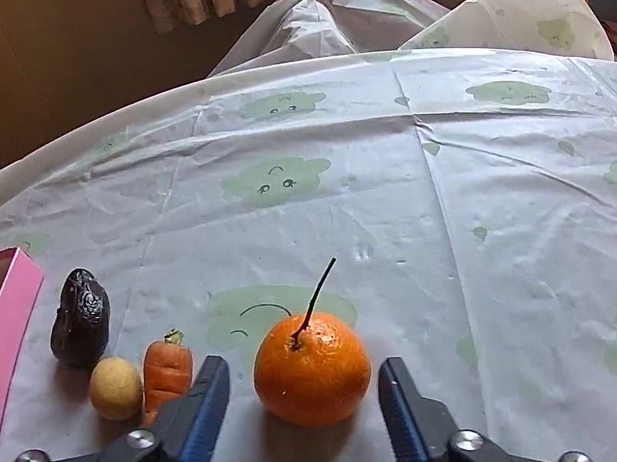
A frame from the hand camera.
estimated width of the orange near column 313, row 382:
0.039 metres
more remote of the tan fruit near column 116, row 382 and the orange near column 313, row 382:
The tan fruit
